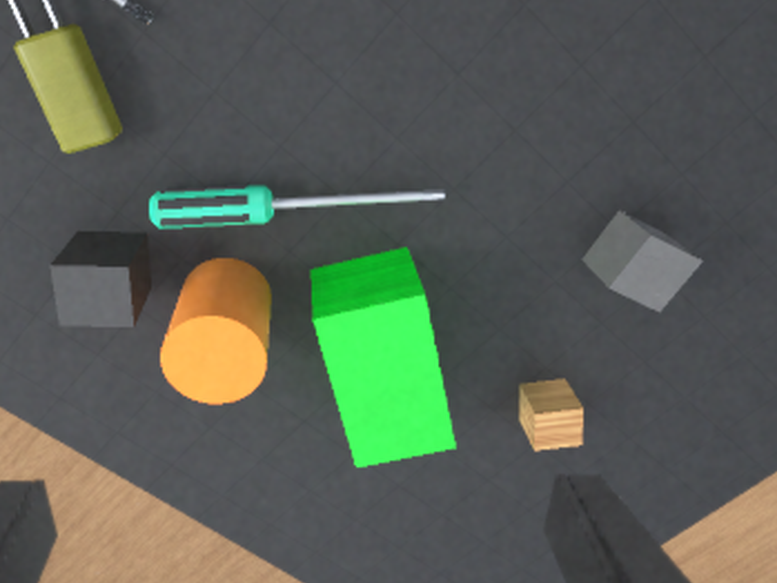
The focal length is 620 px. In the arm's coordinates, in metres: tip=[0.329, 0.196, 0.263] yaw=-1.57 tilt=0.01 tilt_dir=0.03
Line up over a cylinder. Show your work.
Cylinder: at (219, 332)
Spot straight below the gripper: (299, 178)
Error right in the picture: about -0.033 m
Error up in the picture: about -0.048 m
Picture right, in the arm's axes = (cos(yaw), sin(yaw)) = (cos(-1.57), sin(-1.57)) = (0.001, -1.000)
Picture up, in the arm's axes = (-sin(yaw), cos(yaw)) = (1.000, 0.001)
Move = error right * picture right + error up * picture up = -0.033 * (0.001, -1.000) + (-0.048) * (1.000, 0.001) = (-0.048, 0.033) m
New position = tip + move = (0.329, 0.196) + (-0.048, 0.033) = (0.281, 0.229) m
Distance to move = sqrt((-0.048)^2 + 0.033^2) = 0.058 m
Lined up before moving (within 0.02 m)? 0.058 >= 0.02, so no
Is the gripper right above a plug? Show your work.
Plug: at (65, 78)
Spot straight below the gripper: (299, 178)
Error right in the picture: about -0.092 m
Error up in the picture: about 0.048 m
Picture right, in the arm's axes = (cos(yaw), sin(yaw)) = (cos(-1.57), sin(-1.57)) = (0.001, -1.000)
Picture up, in the arm's axes = (-sin(yaw), cos(yaw)) = (1.000, 0.001)
Move = error right * picture right + error up * picture up = -0.092 * (0.001, -1.000) + 0.048 * (1.000, 0.001) = (0.048, 0.092) m
New position = tip + move = (0.329, 0.196) + (0.048, 0.092) = (0.377, 0.288) m
Distance to move = sqrt(0.048^2 + 0.092^2) = 0.104 m
Lined up (within 0.02 m)? 0.104 >= 0.02, so no
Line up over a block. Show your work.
Block: at (381, 357)
Spot straight below the gripper: (299, 178)
Error right in the picture: about 0.036 m
Error up in the picture: about -0.066 m
Picture right, in the arm's axes = (cos(yaw), sin(yaw)) = (cos(-1.57), sin(-1.57)) = (0.001, -1.000)
Picture up, in the arm's axes = (-sin(yaw), cos(yaw)) = (1.000, 0.001)
Move = error right * picture right + error up * picture up = 0.036 * (0.001, -1.000) + (-0.066) * (1.000, 0.001) = (-0.066, -0.036) m
New position = tip + move = (0.329, 0.196) + (-0.066, -0.036) = (0.263, 0.160) m
Distance to move = sqrt((-0.066)^2 + (-0.036)^2) = 0.075 m
Lined up before moving (within 0.02 m)? 0.075 >= 0.02, so no
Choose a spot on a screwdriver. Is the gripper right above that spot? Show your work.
Screwdriver: at (248, 205)
Spot straight below the gripper: (299, 178)
Error right in the picture: about -0.022 m
Error up in the picture: about -0.007 m
Picture right, in the arm's axes = (cos(yaw), sin(yaw)) = (cos(-1.57), sin(-1.57)) = (0.001, -1.000)
Picture up, in the arm's axes = (-sin(yaw), cos(yaw)) = (1.000, 0.001)
Move = error right * picture right + error up * picture up = -0.022 * (0.001, -1.000) + (-0.007) * (1.000, 0.001) = (-0.007, 0.022) m
New position = tip + move = (0.329, 0.196) + (-0.007, 0.022) = (0.322, 0.218) m
Distance to move = sqrt((-0.007)^2 + 0.022^2) = 0.023 m
Lined up (within 0.02 m)? 0.023 >= 0.02, so no
